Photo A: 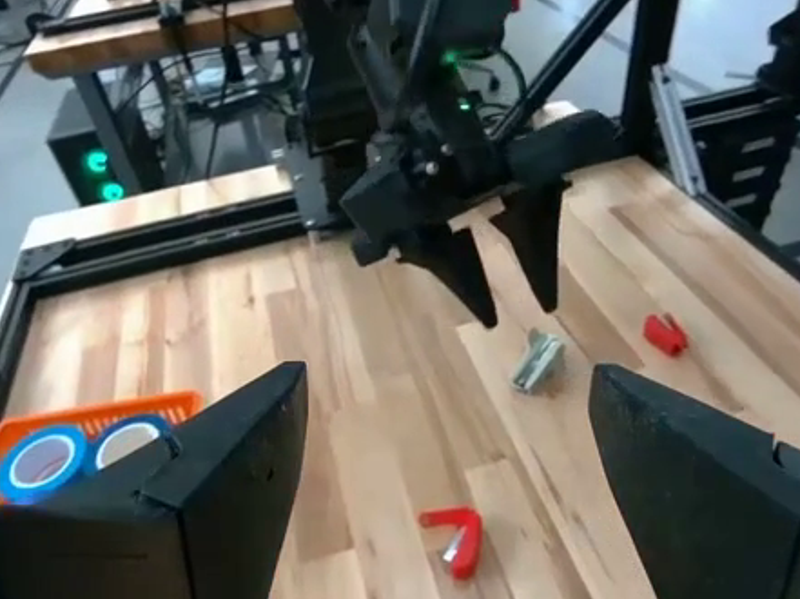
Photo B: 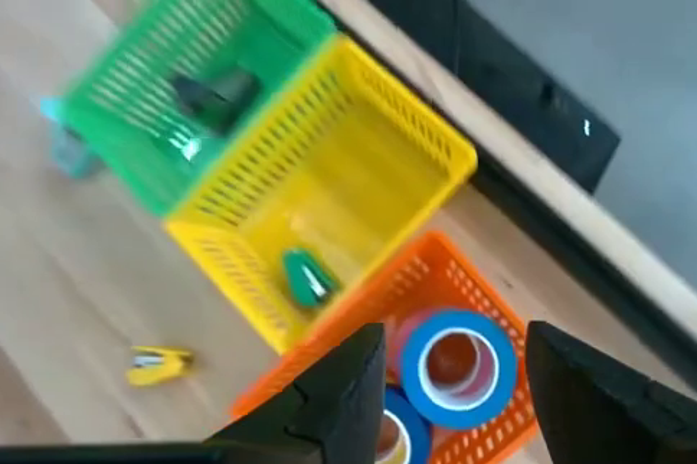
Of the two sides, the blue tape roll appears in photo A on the left.
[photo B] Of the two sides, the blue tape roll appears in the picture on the right.
